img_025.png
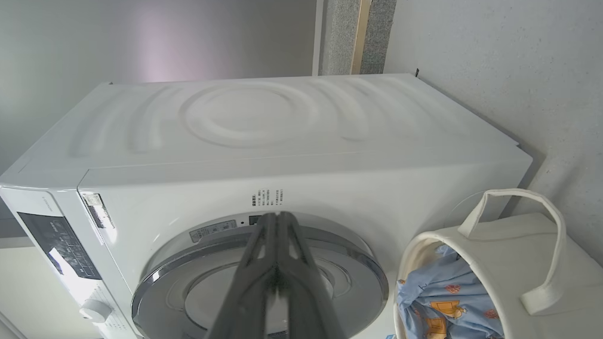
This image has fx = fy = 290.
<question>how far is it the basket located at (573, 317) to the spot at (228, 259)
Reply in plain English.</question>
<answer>Straight-line distance, the basket located at (573, 317) to the spot at (228, 259): 43.8 cm.</answer>
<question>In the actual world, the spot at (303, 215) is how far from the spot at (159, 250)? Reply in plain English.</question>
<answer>In the real scene, the spot at (303, 215) and the spot at (159, 250) are separated by 24.1 cm, point to point.</answer>
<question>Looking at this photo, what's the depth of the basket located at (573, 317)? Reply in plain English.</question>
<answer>The camera is separated from the basket located at (573, 317) by 33.9 cm.</answer>
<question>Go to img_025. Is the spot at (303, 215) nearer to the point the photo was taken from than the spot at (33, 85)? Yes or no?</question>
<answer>Yes.</answer>
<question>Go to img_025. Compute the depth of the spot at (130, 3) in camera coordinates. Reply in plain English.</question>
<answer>The spot at (130, 3) sits 103.5 cm from the camera.</answer>
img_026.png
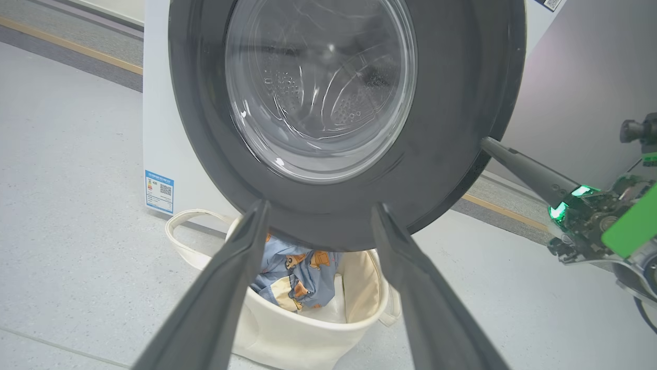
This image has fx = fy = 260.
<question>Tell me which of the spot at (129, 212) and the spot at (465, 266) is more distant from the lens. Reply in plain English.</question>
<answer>Checking the spot at (129, 212) against the spot at (465, 266), the farther from the camera turns out to be the spot at (465, 266).</answer>
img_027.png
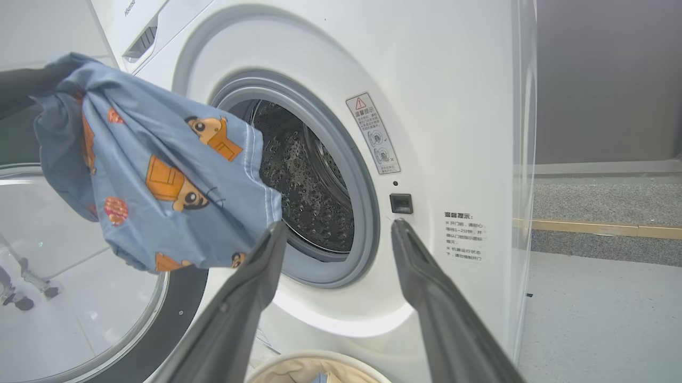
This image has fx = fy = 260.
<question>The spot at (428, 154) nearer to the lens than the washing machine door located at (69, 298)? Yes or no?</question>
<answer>Yes.</answer>
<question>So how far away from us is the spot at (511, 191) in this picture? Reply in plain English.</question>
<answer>The camera sees the spot at (511, 191) at a depth of 19.6 cm.</answer>
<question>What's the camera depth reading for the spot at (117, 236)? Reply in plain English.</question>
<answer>The spot at (117, 236) lies at roughly 19.0 cm from the camera.</answer>
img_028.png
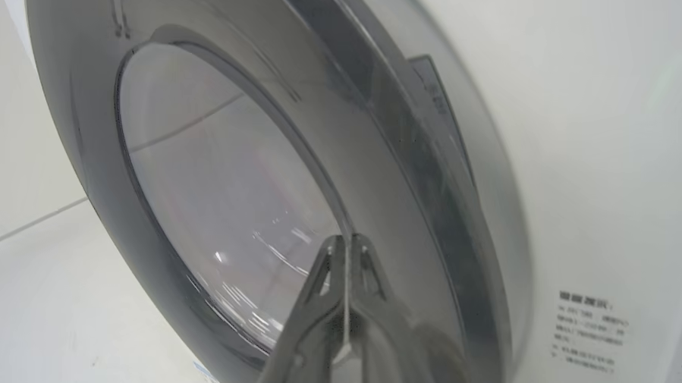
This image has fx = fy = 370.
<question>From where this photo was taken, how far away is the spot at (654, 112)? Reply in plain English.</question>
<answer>In this image, the depth of the spot at (654, 112) is roughly 12.1 cm.</answer>
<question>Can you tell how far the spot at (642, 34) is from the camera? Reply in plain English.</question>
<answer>The distance between the lens and the spot at (642, 34) is 11.4 cm.</answer>
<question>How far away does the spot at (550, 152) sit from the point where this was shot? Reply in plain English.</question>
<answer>From the lens, the spot at (550, 152) is about 14.6 cm away.</answer>
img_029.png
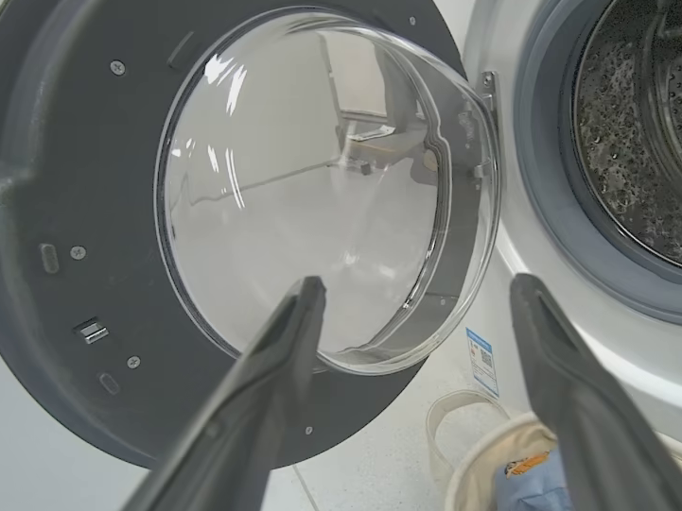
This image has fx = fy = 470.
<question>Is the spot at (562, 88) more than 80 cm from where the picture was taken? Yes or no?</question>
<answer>No.</answer>
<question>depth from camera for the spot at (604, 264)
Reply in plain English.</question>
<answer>The spot at (604, 264) is at a depth of 46.1 cm.</answer>
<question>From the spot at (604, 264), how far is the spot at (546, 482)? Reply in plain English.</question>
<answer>The vector from the spot at (604, 264) to the spot at (546, 482) has a length of 23.0 cm.</answer>
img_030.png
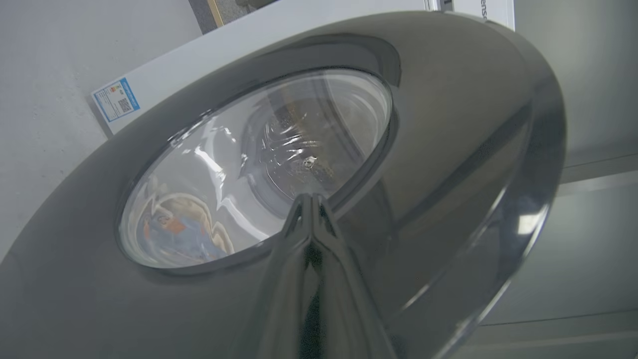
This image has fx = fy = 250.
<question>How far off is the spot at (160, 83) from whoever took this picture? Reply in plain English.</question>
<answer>From the viewpoint of this photo, the spot at (160, 83) is 46.3 cm away.</answer>
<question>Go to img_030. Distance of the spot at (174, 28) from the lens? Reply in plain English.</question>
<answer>The depth of the spot at (174, 28) is 41.6 cm.</answer>
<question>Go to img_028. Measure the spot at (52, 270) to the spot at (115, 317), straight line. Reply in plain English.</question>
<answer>The spot at (52, 270) and the spot at (115, 317) sit about 63.1 cm from each other.</answer>
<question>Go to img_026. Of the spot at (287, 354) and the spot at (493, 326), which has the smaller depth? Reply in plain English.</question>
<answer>Of the spot at (287, 354) and the spot at (493, 326), the lower depth value goes to the spot at (287, 354).</answer>
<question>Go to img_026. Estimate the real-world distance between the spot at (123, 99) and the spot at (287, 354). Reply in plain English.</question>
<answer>A string stretched from the spot at (123, 99) to the spot at (287, 354) would measure 122.1 cm.</answer>
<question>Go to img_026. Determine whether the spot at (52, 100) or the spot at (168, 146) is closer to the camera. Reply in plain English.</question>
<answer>Of the spot at (52, 100) and the spot at (168, 146), the shallower in depth is the spot at (168, 146).</answer>
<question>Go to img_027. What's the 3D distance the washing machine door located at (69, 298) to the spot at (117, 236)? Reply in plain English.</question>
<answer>The vector from the washing machine door located at (69, 298) to the spot at (117, 236) has a length of 158.8 cm.</answer>
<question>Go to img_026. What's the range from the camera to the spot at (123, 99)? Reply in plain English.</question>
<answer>From where the picture was taken, the spot at (123, 99) is about 107.2 cm away.</answer>
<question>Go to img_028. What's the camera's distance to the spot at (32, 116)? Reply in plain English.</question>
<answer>The camera is separated from the spot at (32, 116) by 173.6 cm.</answer>
